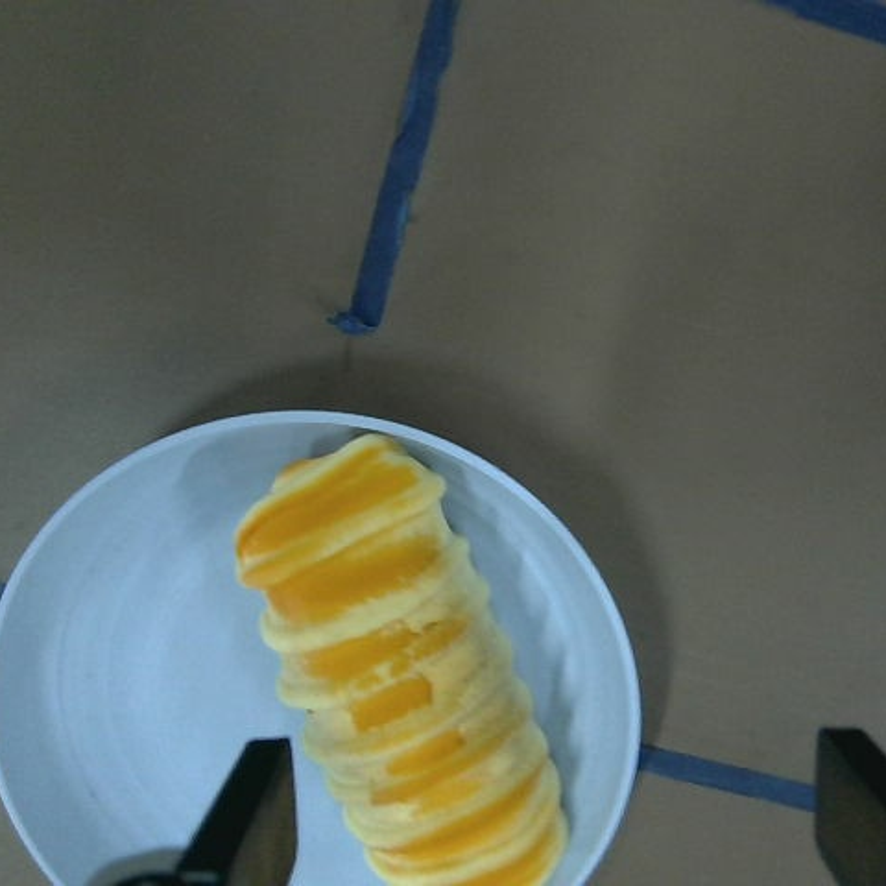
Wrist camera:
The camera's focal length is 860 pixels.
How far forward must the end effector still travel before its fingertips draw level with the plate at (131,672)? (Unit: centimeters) 11.9 centimeters
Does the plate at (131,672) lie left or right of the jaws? left
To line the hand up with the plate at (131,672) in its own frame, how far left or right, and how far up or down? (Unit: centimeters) left 12.8 centimeters / down 3.1 centimeters
